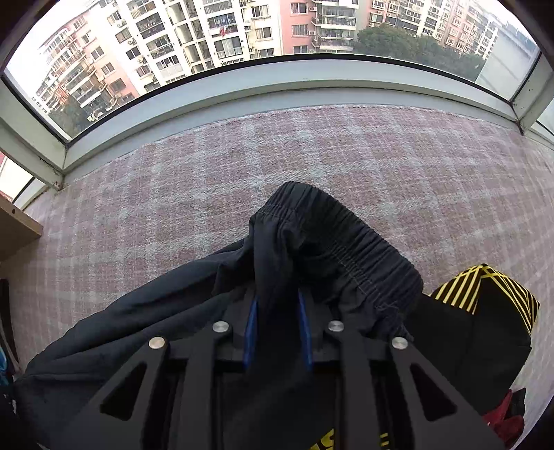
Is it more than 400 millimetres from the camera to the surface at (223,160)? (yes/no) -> no
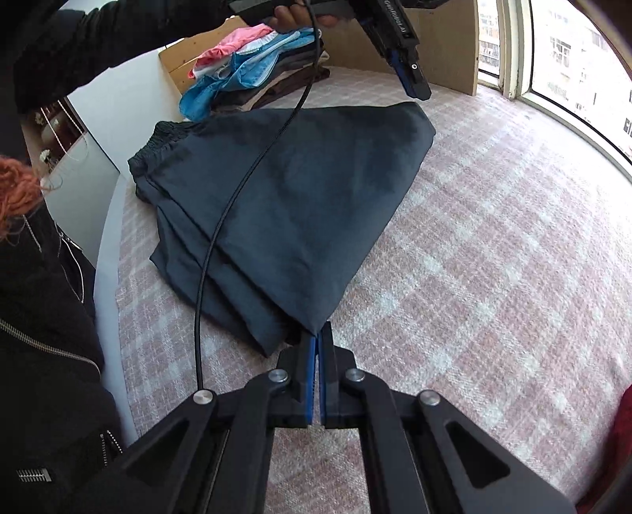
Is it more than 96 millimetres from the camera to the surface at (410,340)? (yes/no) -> yes
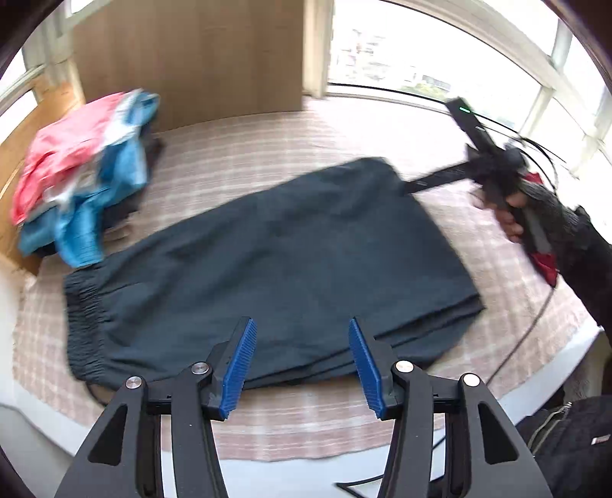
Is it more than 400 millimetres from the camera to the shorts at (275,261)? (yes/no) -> no
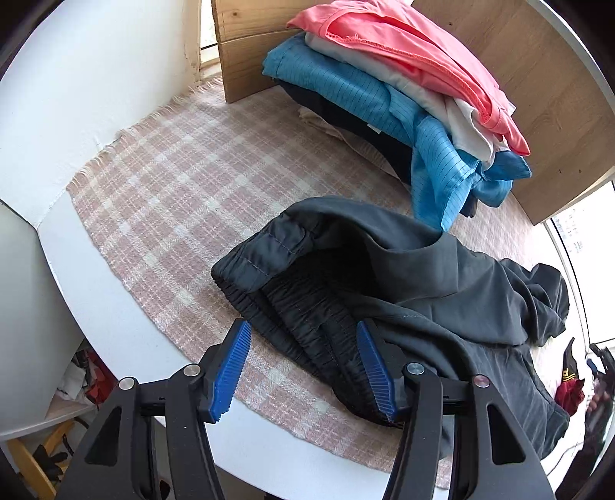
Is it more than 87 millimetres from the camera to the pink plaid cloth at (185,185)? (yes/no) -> yes
